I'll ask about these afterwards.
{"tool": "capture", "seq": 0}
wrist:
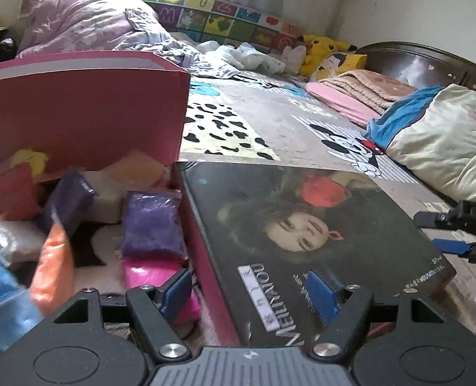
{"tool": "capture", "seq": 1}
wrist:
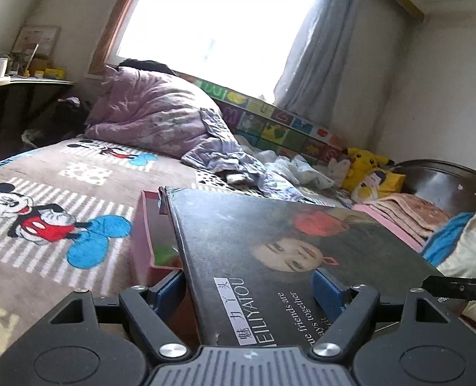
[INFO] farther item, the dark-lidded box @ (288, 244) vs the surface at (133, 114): The surface at (133, 114)
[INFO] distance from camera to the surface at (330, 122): 74.8 inches
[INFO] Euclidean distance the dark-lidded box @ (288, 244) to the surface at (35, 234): 15.9 inches
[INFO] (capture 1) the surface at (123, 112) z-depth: 43.0 inches
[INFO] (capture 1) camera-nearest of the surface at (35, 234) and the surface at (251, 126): The surface at (35, 234)
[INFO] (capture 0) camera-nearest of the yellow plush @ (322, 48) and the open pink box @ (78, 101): The open pink box
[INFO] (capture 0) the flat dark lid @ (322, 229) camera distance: 8.6 inches
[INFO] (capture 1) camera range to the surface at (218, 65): 65.1 inches
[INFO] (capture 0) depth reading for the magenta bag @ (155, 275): 6.1 inches
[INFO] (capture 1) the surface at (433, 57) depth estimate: 57.8 inches
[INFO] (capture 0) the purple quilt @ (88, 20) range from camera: 32.2 inches
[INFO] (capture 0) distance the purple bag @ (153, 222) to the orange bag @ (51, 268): 3.2 inches
